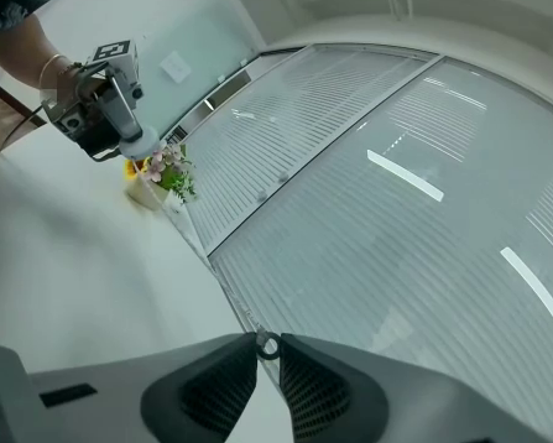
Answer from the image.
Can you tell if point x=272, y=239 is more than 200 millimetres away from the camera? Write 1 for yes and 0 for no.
1
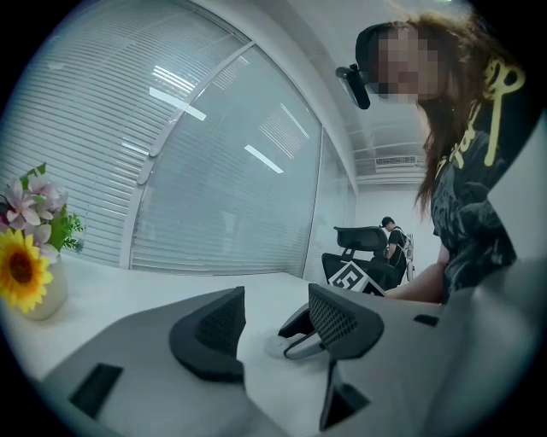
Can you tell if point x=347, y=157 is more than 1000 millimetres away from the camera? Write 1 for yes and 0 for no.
1
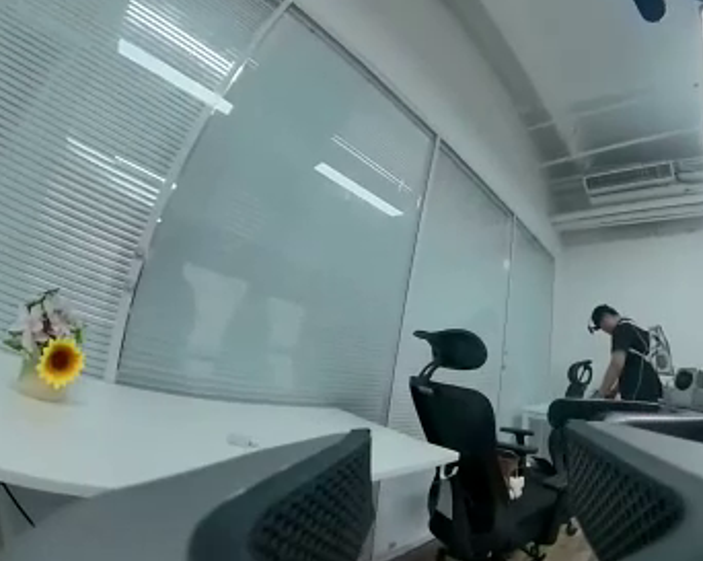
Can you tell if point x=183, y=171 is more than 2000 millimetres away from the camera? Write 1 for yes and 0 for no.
0
